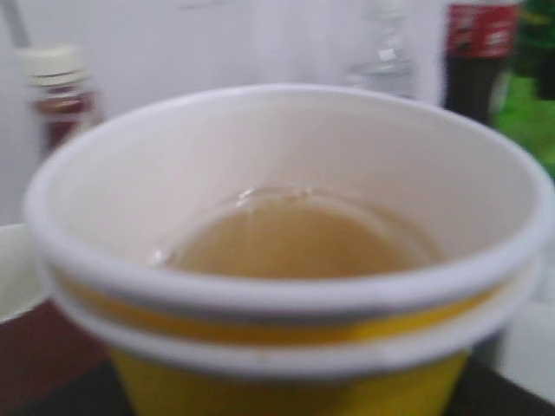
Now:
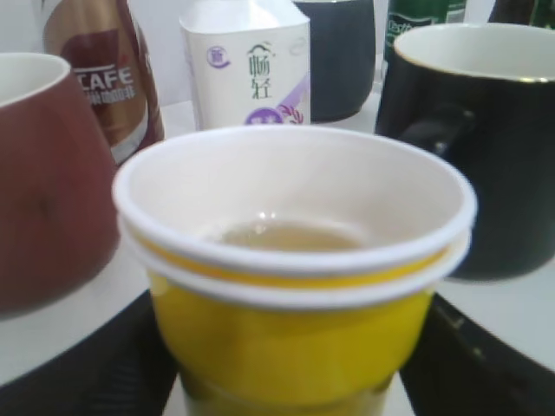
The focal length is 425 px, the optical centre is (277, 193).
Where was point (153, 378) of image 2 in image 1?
on the gripper
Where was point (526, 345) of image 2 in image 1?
out of view
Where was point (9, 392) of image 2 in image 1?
on the gripper
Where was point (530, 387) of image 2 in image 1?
on the gripper
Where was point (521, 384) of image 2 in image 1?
on the gripper
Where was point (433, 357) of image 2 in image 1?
on the gripper
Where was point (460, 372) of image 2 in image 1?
out of view
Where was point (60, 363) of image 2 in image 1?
on the gripper
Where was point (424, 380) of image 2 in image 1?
on the gripper
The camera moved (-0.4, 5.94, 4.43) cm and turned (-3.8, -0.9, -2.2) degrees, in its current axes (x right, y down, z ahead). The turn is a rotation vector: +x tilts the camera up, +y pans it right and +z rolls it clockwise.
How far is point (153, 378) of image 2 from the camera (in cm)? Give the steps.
Same point in image 1: it moves with the camera, so can't triangulate
Estimated depth ~ 8.9 cm
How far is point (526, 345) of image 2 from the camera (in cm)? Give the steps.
Same point in image 1: out of view, so can't triangulate
Estimated depth ~ 15.0 cm
